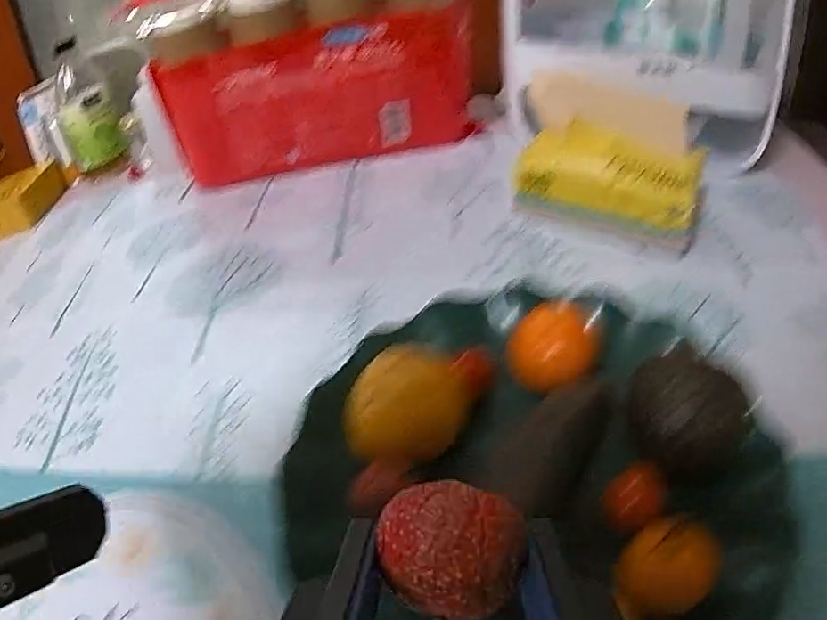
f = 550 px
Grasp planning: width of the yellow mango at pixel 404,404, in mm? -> 57 millimetres.
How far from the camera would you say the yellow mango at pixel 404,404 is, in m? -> 0.231 metres.
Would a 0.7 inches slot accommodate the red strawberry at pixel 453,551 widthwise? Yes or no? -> No.
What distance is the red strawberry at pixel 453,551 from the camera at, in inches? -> 3.9 inches.
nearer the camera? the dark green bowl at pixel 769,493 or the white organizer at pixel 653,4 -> The dark green bowl.
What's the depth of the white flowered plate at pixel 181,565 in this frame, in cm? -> 23.8 centimetres.
